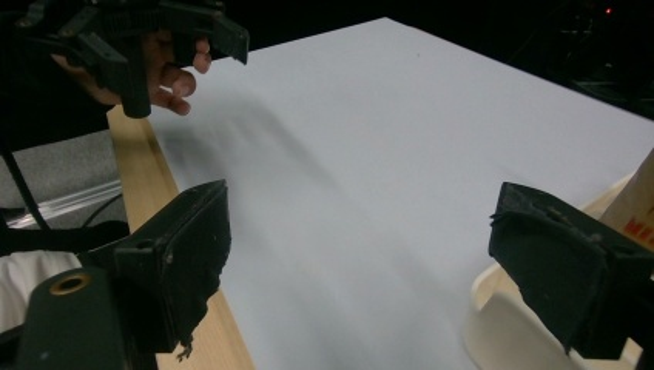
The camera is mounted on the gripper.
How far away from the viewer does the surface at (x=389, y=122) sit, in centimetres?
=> 40.7 cm
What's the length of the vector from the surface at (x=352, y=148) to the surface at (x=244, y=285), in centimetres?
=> 19.1 cm
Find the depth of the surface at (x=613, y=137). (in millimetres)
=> 367 mm
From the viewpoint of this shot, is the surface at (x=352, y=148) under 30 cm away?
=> no
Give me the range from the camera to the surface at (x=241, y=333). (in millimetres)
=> 226 mm
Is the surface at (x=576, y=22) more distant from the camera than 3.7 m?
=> no
